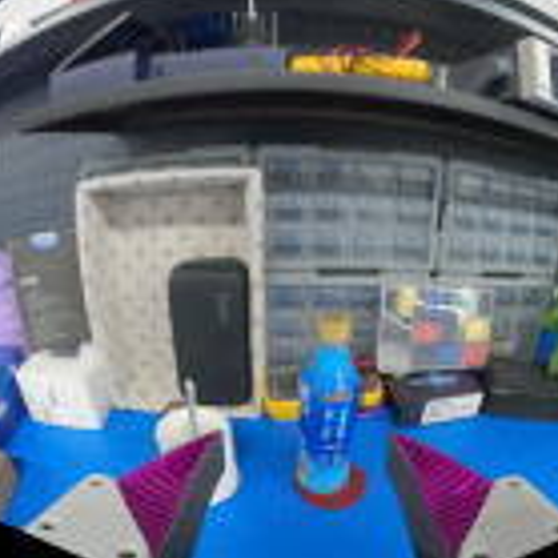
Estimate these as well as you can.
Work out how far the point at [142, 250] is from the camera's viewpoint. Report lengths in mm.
approximately 504 millimeters
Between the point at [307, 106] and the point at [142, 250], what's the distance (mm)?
approximately 321 millimeters
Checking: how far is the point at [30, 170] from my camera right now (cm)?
approximately 63.9 centimeters
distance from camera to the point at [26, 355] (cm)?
approximately 49.6 centimeters
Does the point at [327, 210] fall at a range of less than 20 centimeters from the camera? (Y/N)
N
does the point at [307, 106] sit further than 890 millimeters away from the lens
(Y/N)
N
